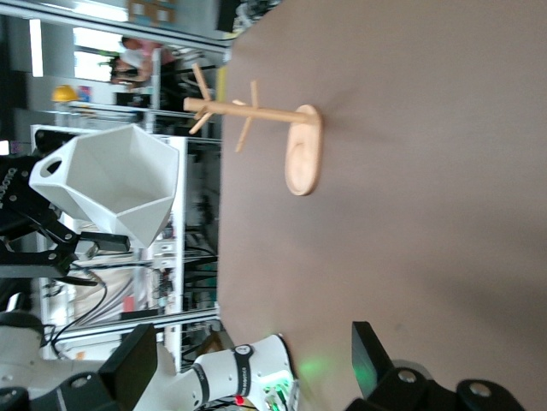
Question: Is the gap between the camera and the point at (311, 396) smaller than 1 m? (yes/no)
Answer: yes

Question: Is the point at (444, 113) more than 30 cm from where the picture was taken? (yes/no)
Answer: yes

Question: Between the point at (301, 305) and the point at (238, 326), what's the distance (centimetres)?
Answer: I'd say 55.5 cm.

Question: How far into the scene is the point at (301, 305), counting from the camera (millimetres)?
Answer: Close to 859 mm.

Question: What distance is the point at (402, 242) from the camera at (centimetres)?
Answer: Approximately 54.9 cm.

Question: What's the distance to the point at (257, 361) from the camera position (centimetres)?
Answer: Roughly 88.3 cm from the viewpoint.

